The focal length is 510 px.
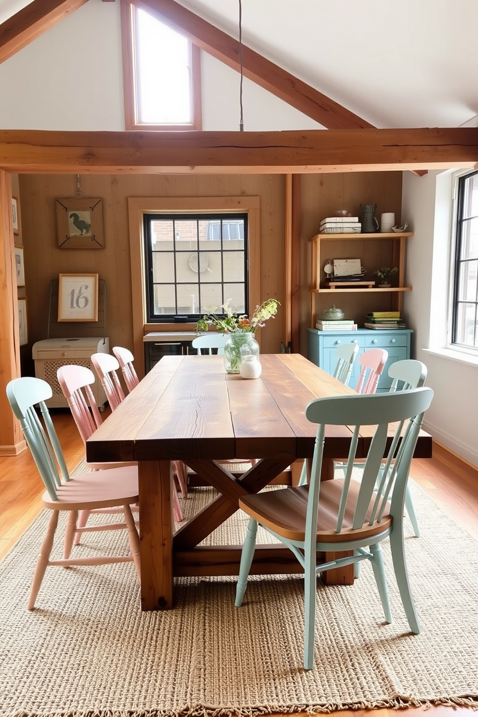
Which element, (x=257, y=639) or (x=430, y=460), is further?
(x=430, y=460)

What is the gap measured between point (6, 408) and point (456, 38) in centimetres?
384

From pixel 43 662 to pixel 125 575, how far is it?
0.57 meters

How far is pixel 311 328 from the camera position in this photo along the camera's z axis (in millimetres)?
5258

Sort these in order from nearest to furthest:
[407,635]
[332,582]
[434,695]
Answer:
1. [434,695]
2. [407,635]
3. [332,582]

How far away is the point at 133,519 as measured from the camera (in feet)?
6.53

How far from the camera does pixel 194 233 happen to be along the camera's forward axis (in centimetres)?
545

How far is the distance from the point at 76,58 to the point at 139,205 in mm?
1384

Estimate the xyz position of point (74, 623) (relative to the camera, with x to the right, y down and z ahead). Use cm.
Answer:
(-60, 98, 189)

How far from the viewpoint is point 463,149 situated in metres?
3.43

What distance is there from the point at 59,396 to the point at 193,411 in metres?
3.50

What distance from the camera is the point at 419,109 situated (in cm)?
388

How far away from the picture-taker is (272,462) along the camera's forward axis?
6.67 feet

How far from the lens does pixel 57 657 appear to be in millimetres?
1705

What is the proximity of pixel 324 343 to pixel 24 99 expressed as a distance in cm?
347

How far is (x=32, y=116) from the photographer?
4.58 meters

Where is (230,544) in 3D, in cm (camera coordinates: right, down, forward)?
(-4, 89, 245)

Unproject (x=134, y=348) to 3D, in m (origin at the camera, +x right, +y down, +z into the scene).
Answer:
(-1.10, -0.10, 5.41)

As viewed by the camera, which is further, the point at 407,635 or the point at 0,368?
the point at 0,368

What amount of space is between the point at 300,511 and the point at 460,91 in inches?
121

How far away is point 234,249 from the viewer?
5.47 meters

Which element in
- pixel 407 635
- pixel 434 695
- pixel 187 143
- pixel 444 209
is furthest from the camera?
pixel 444 209

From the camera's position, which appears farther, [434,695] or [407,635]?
[407,635]
